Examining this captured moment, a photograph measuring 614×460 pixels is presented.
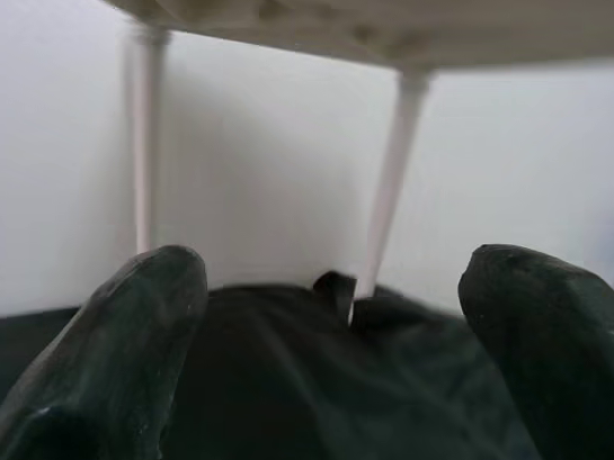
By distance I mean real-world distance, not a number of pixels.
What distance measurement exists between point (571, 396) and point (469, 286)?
36 mm

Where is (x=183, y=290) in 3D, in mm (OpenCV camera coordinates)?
(-22, 11, 82)

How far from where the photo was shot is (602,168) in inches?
33.16

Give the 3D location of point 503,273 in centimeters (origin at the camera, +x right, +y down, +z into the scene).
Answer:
(3.7, 0.8, 8.8)

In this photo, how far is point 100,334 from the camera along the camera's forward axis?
0.209 feet

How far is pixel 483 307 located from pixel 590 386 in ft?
0.10

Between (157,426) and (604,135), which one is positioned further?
(604,135)

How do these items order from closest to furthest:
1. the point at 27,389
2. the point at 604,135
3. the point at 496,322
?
the point at 27,389, the point at 496,322, the point at 604,135

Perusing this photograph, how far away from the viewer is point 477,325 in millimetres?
95

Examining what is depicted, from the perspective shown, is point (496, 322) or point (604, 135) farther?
point (604, 135)

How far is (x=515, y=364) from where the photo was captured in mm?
82

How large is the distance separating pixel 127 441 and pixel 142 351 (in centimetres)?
1.2

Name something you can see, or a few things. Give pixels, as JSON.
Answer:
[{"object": "tabletop", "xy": [384, 6]}]

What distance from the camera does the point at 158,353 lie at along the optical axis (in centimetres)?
7.0

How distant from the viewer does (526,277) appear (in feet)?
0.26

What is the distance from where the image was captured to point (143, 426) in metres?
0.07

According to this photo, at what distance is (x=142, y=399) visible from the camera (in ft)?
0.21
